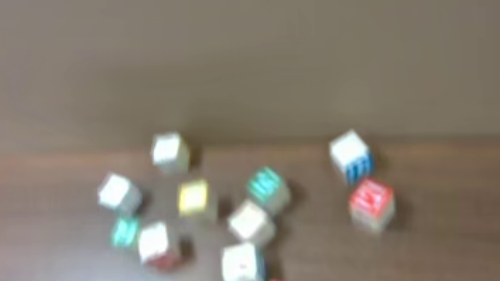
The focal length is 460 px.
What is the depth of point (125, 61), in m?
0.458
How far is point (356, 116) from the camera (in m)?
0.466
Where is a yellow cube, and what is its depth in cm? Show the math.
Pixel: (198, 201)
Edges: (178, 199), (216, 199)
Size in pixels = 216 - 178 = 38 px
Physical size ≈ 3.9 cm
Distance = focal length * physical size / size in pixels = 460 * 3.9 / 38 = 47.2 cm
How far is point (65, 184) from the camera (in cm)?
58.4
